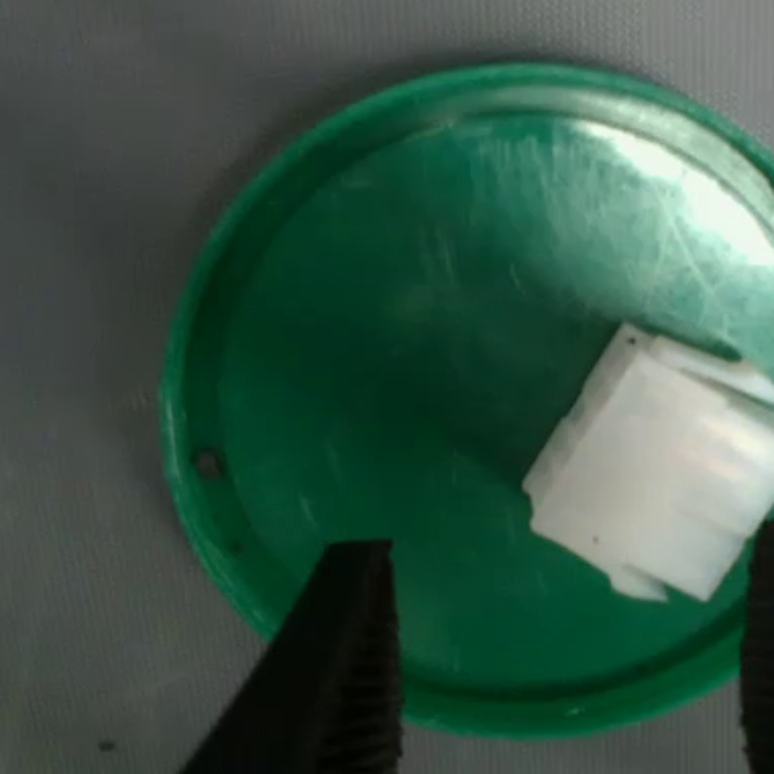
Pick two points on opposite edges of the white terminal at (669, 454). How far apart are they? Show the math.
Real size ≈ 3.2 cm
Endpoints: (594, 564), (736, 358)
Size in the image = sqrt((736 - 594)^2 + (564 - 358)^2) = 250 px
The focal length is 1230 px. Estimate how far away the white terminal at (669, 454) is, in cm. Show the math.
Depth = focal length * real size / size in the image = 1230 * 3.2 / 250 = 15.7 cm
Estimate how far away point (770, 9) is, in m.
0.14
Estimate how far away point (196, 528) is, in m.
0.16
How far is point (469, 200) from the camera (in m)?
0.15
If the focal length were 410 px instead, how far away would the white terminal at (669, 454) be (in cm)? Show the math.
Depth = focal length * real size / size in the image = 410 * 3.2 / 250 = 5.2 cm
